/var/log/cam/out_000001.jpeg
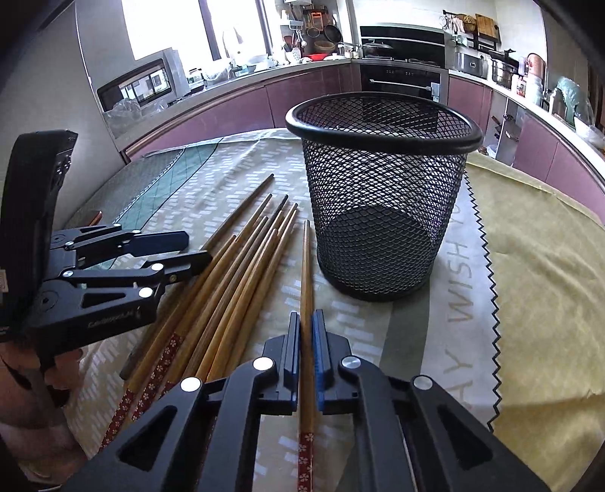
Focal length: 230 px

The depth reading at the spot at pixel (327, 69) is 127.7 centimeters.
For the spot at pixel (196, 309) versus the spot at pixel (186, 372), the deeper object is the spot at pixel (196, 309).
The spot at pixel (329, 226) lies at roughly 11.1 centimeters from the camera.
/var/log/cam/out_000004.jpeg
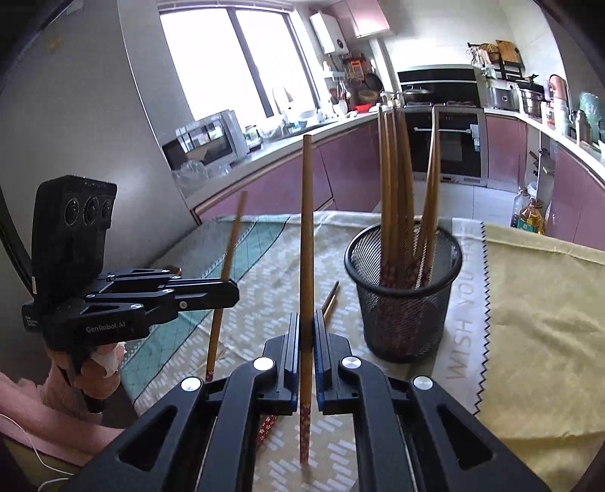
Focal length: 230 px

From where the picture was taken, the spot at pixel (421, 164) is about 199.5 centimeters away.
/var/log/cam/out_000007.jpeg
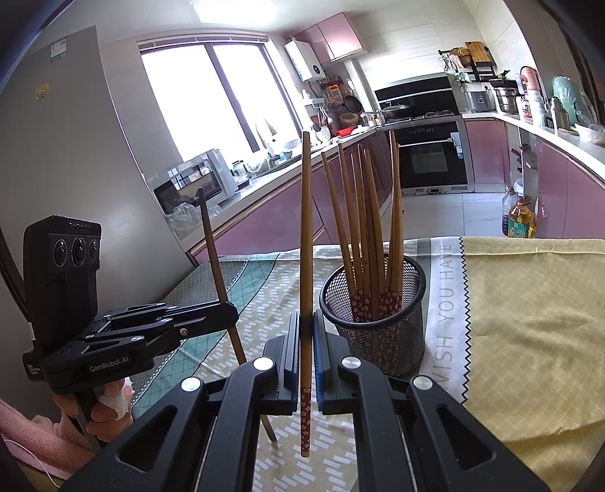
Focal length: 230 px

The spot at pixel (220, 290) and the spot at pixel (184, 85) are 182.2 centimeters apart.
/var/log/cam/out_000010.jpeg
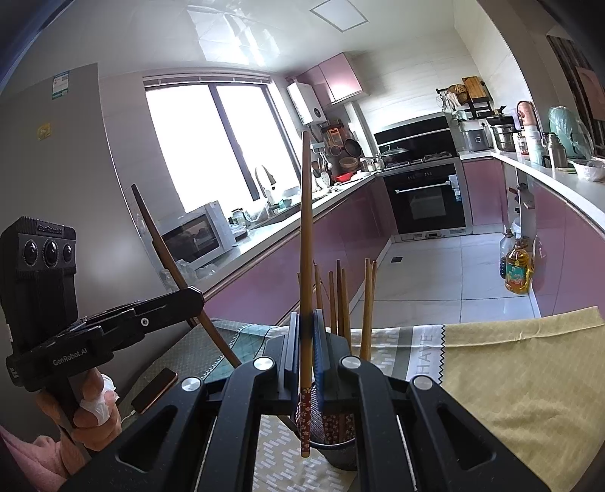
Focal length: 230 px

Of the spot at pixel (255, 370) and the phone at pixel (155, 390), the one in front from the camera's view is the spot at pixel (255, 370).
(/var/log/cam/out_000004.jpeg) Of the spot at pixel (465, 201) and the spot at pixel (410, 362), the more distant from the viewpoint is the spot at pixel (465, 201).
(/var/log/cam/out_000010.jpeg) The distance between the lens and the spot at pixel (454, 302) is 127.4 centimeters.
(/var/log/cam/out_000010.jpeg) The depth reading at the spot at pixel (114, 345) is 8.5 centimeters.
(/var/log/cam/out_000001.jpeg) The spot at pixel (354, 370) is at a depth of 7.3 centimeters.
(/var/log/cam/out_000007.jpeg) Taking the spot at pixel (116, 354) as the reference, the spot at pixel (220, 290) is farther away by 7.0 centimeters.
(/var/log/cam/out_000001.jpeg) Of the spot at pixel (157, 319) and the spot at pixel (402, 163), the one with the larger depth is the spot at pixel (157, 319).
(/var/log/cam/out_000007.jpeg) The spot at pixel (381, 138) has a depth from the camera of 198.8 centimeters.
